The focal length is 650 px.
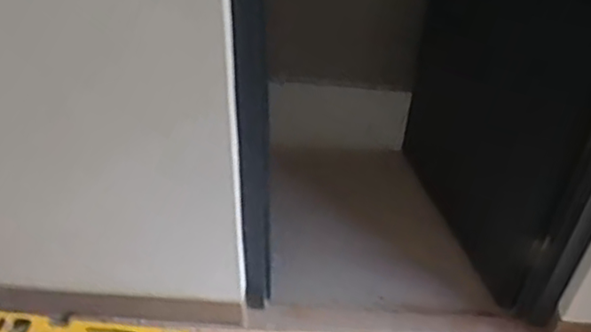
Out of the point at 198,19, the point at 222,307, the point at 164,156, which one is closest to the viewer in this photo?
the point at 198,19

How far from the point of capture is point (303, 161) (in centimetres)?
199.9

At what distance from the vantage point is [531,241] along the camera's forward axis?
59.89 inches

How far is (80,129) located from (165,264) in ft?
1.176

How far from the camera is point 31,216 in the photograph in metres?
1.284

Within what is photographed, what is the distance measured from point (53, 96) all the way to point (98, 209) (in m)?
0.269

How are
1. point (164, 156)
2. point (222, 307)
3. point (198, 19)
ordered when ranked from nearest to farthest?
point (198, 19), point (164, 156), point (222, 307)

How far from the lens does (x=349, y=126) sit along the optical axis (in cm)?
196.4

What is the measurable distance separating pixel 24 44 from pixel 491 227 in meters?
1.085

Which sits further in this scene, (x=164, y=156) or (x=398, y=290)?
(x=398, y=290)

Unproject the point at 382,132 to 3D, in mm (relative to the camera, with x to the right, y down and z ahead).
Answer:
(268, -100, 1970)

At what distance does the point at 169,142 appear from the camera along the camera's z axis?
1.183 metres

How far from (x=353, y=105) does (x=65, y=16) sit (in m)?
1.116

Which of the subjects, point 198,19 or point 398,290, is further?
point 398,290

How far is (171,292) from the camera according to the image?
1.423 metres

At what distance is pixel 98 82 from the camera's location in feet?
3.592

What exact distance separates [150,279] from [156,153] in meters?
0.334

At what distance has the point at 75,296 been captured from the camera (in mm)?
1499

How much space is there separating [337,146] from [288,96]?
21.8 centimetres

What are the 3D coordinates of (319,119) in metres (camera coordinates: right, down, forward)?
(0.075, -0.138, 1.945)

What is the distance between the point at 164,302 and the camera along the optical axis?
1496mm

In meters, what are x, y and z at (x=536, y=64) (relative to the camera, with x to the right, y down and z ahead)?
(0.503, -0.211, 1.336)
